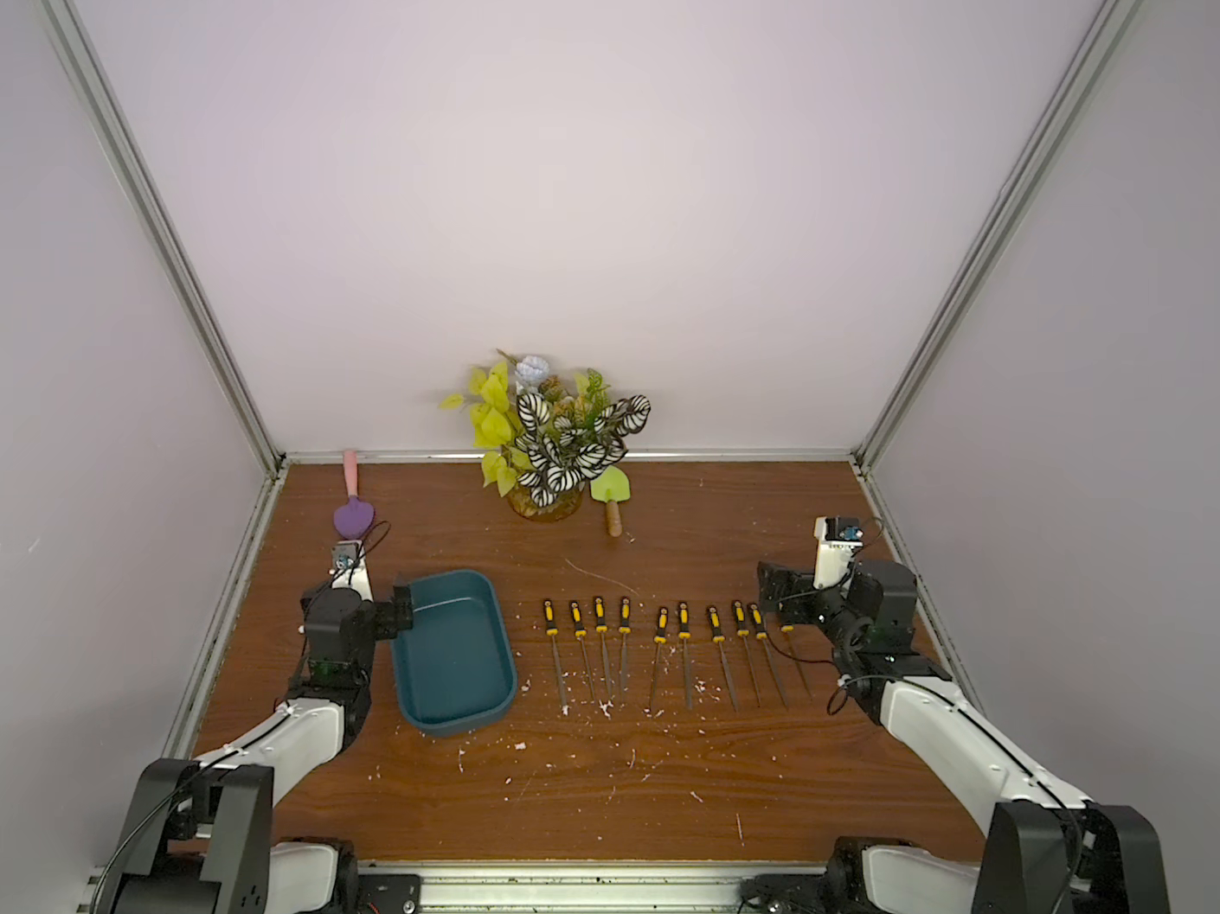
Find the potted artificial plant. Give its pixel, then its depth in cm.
(541, 437), 90.1 cm
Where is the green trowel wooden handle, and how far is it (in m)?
(613, 488), 1.193 m
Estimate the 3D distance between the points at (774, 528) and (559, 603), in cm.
42.8
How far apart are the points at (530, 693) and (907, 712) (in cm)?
50.1
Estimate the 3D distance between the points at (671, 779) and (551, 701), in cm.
19.5
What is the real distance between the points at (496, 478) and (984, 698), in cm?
82.7
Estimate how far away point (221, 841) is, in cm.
43.5
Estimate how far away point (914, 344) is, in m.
1.081
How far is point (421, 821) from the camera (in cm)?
82.1
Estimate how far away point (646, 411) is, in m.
0.989
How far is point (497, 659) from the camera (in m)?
0.952
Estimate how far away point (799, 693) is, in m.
0.930
